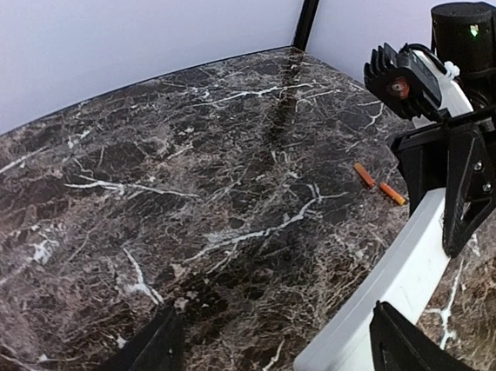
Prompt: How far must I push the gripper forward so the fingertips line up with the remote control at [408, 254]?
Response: Approximately 4.3 centimetres.

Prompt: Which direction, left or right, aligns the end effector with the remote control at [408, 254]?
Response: Confirmed: right.

